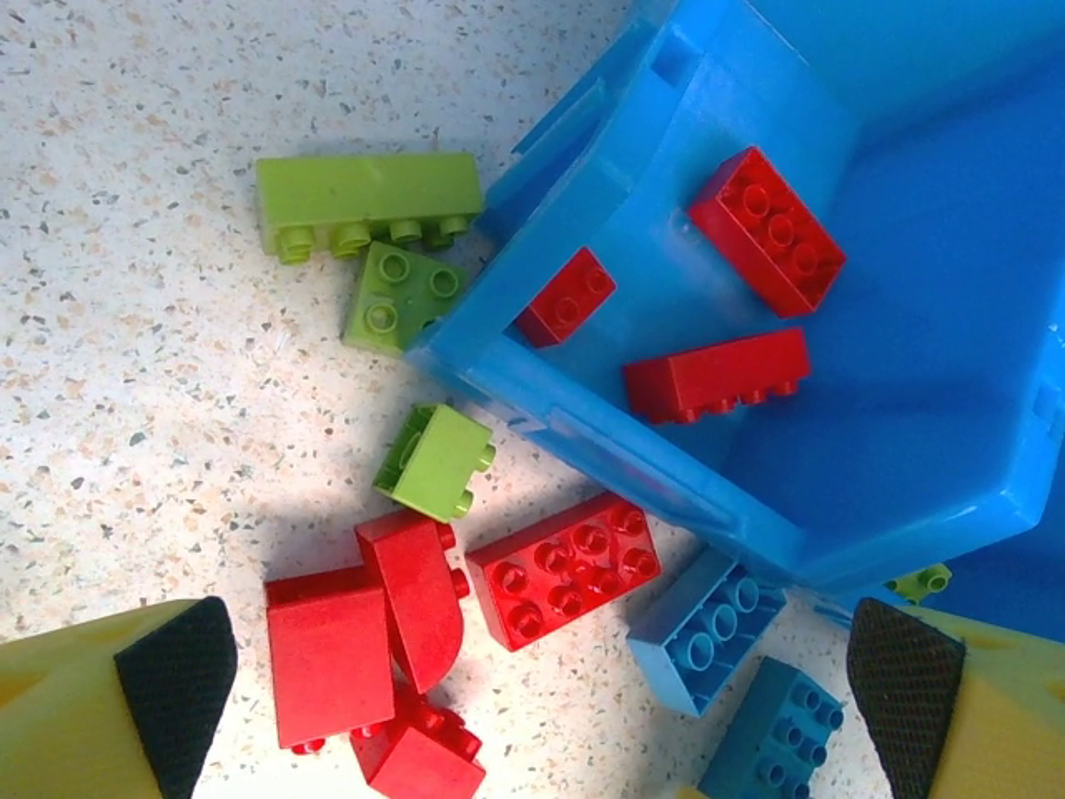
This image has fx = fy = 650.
If the photo is rotated 180 degrees, on which side of the red lego at pixel (749, 212) does the green brick at pixel (335, 203) appear, left or right?
right

If the image is cropped to the columns between its right edge and the green brick at pixel (335, 203)'s center, is the red lego at pixel (749, 212)'s center inside the crop?
yes

Trimming the picture strip by strip from its bottom, does the green brick at pixel (335, 203) survive longer than the blue brick at pixel (696, 633)?
yes

